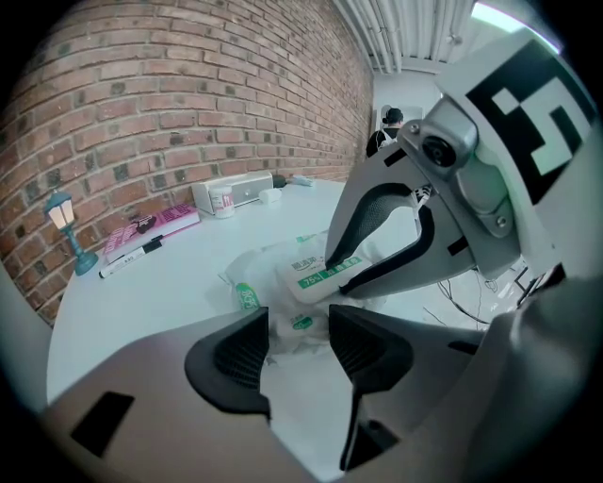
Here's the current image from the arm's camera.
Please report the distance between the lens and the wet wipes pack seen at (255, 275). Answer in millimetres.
125 mm
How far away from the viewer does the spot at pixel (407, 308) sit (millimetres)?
139 mm
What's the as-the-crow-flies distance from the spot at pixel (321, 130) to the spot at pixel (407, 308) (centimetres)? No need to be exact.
114 cm
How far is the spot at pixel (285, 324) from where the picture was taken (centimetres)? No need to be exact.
10 cm
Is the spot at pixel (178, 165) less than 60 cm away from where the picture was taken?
yes
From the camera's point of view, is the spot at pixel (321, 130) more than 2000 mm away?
no
